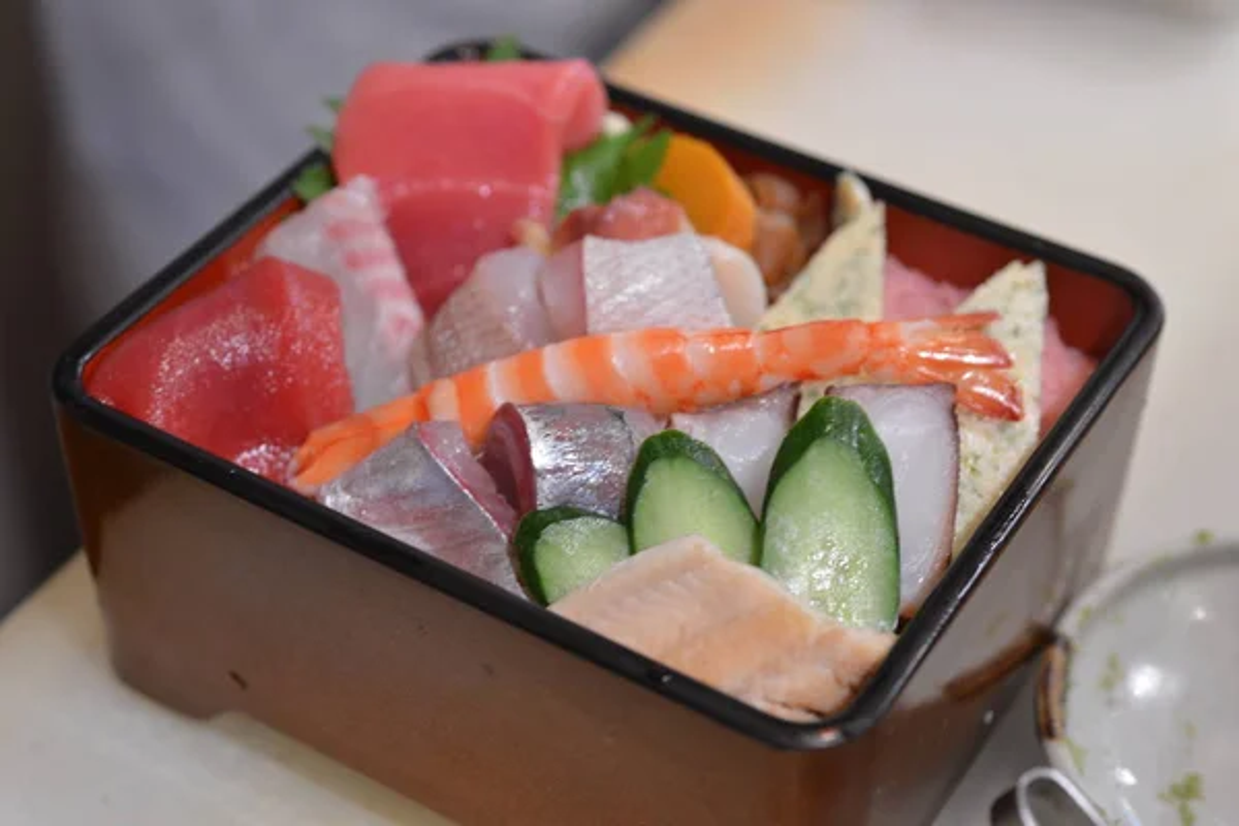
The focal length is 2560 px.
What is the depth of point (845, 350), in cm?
45.7
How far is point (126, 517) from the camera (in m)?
0.454
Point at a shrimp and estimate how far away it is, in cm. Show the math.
Location: (684, 374)
Edge pixels: (300, 449), (994, 343)
Apparent span = sqrt((994 - 300)^2 + (449 - 343)^2) = 702 px
Real span: about 12.6 cm
Distance = focal length * real span / apparent span = 2560 * 12.6 / 702 = 45.9 cm
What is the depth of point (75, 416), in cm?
44.5
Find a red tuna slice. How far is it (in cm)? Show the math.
Location: (238, 366)
Edge pixels: (96, 397), (341, 341)
Apparent span = sqrt((341 - 96)^2 + (397 - 341)^2) = 251 px
Real span: about 4.6 cm
Distance = focal length * real span / apparent span = 2560 * 4.6 / 251 = 46.9 cm
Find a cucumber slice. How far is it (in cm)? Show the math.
Location: (835, 517)
Edge pixels: (820, 399), (847, 624)
Apparent span = sqrt((847 - 820)^2 + (624 - 399)^2) = 227 px
Real span: about 3.8 cm
Distance = focal length * real span / apparent span = 2560 * 3.8 / 227 = 42.9 cm
